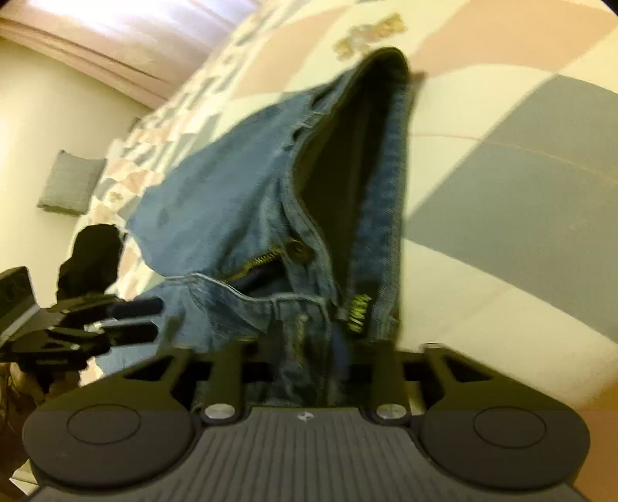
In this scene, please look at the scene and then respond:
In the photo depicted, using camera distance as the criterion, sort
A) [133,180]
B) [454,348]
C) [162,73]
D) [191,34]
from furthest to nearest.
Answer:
1. [162,73]
2. [191,34]
3. [133,180]
4. [454,348]

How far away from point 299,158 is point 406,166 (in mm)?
59

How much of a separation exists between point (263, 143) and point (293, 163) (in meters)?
0.147

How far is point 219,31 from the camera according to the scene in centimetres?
135.2

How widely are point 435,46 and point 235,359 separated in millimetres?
229

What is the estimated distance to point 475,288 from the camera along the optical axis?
10.5 centimetres

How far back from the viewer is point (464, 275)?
4.34 inches

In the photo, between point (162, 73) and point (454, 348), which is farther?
point (162, 73)

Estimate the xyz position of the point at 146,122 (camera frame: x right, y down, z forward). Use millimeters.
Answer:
(-877, -773, 1299)

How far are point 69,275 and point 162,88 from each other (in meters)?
1.703

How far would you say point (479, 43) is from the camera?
0.124 metres

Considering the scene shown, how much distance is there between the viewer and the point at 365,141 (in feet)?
0.503

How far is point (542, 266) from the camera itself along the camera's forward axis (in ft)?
0.281

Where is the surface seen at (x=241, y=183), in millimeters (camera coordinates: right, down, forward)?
(-64, -78, 280)

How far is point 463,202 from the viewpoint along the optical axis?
11.8 cm

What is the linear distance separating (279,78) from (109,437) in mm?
353

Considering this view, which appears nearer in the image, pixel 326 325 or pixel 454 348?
pixel 454 348

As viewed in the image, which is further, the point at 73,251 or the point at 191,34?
the point at 191,34

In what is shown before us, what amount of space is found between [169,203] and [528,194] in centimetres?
52.6

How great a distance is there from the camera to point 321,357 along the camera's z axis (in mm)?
126

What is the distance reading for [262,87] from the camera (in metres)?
0.313

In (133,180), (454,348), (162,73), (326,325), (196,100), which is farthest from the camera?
(162,73)

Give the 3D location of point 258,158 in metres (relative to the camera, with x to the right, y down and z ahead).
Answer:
(-0.045, -0.101, 0.270)
